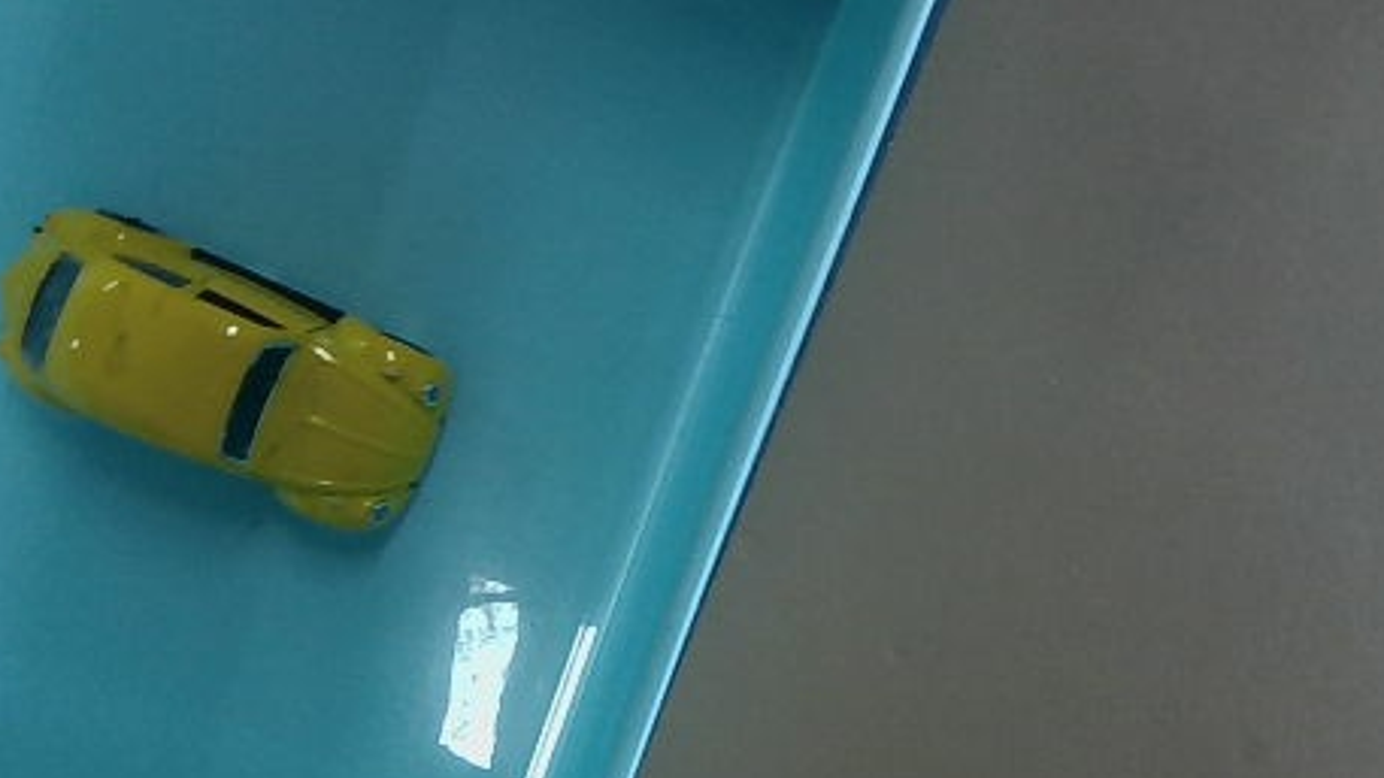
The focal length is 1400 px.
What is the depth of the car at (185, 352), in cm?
31.9
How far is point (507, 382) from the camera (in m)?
0.358
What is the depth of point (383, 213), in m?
0.352
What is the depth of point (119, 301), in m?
0.311
